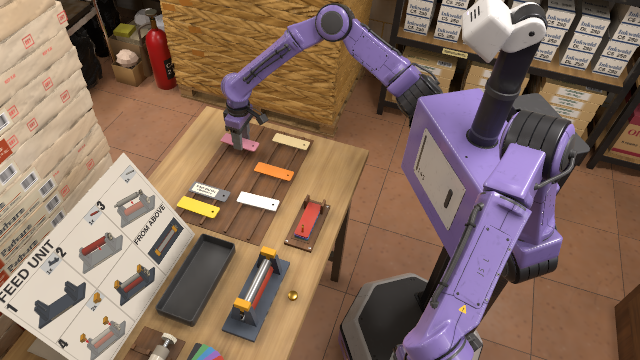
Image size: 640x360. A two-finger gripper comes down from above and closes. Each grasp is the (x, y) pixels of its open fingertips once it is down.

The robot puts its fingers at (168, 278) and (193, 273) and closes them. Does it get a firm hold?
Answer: Yes

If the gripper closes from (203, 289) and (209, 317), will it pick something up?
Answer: Yes

